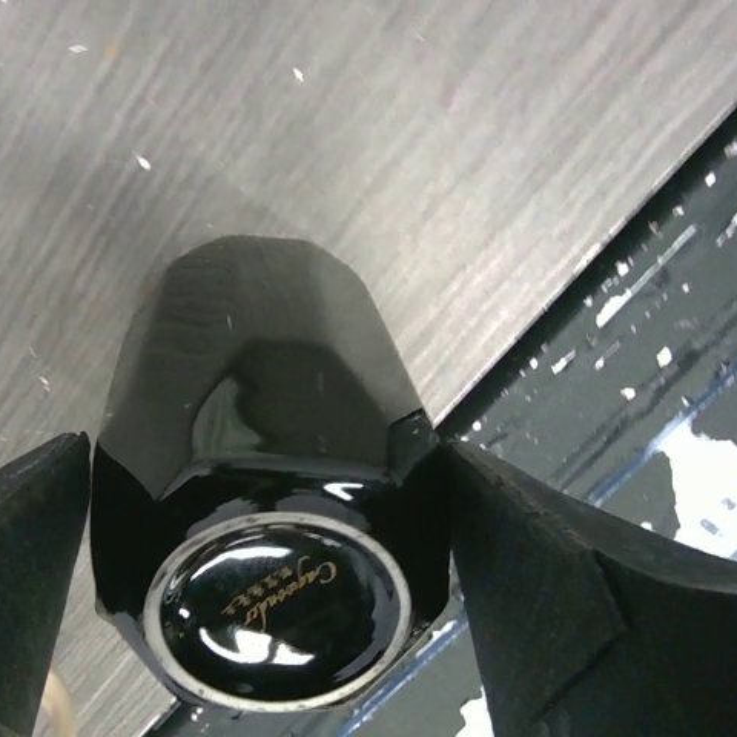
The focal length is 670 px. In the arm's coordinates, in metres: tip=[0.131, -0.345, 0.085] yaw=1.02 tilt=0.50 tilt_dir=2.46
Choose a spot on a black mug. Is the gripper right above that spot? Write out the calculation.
Black mug: at (272, 538)
Where the gripper would land: (263, 452)
Error right in the image ≈ -0.001 m
Error up in the image ≈ 0.007 m (as if seen from straight overhead; perspective puts the point's pixel below the landing spot)
Image right, in the arm's axes = (cos(yaw), sin(yaw)) = (cos(1.02), sin(1.02)) = (0.523, 0.852)
Image up, in the arm's axes = (-sin(yaw), cos(yaw)) = (-0.852, 0.523)
Move = error right × image right + error up × image up = -0.001 × (0.523, 0.852) + 0.007 × (-0.852, 0.523) = (-0.006, 0.003) m
Target = tip + move = (0.131, -0.345) + (-0.006, 0.003) = (0.125, -0.342) m
Length of the move = √((-0.006)² + 0.003²) = 0.007 m
Lined up (within 0.02 m)? 0.007 < 0.02, so yes
